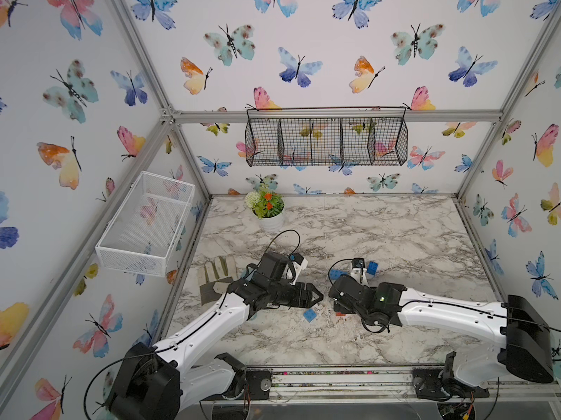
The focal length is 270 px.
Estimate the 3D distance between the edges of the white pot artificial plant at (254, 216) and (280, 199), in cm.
11.5
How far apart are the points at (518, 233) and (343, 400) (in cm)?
78.3
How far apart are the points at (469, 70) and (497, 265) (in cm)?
70.9
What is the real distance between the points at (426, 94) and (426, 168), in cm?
33.4
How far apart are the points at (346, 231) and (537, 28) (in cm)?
86.2
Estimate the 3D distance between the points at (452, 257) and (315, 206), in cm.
59.4
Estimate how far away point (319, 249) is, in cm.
104.8
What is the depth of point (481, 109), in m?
0.945
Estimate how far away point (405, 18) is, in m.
0.752
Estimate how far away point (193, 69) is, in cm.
84.9
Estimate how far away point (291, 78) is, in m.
0.877
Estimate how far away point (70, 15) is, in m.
0.613
